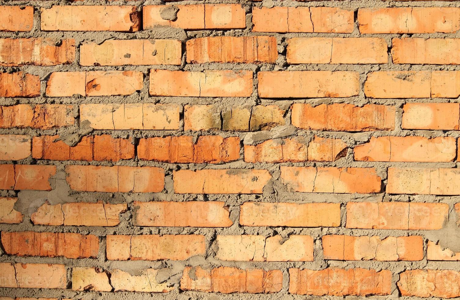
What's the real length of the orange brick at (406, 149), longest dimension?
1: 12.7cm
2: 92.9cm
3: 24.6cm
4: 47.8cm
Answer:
3
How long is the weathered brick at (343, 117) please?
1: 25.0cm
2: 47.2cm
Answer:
1
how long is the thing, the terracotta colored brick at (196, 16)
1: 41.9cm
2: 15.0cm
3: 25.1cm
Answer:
3
